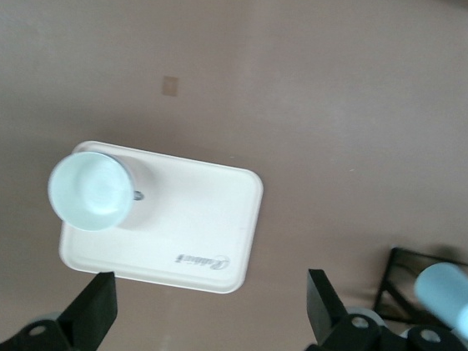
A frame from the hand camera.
wrist camera vertical offset from the gripper axis to the light blue cup at x=456, y=301
A: 6.1 inches down
B: 6.1 inches up
-> A
How big is the gap between the gripper tips and the cream tray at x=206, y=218?
A: 14.9 inches
B: 24.0 inches
C: 38.8 inches
D: 62.6 inches
-> A
Quick one: fingertip distance to the pale cup at x=91, y=191?
A: 7.8 inches
B: 15.9 inches
-> B
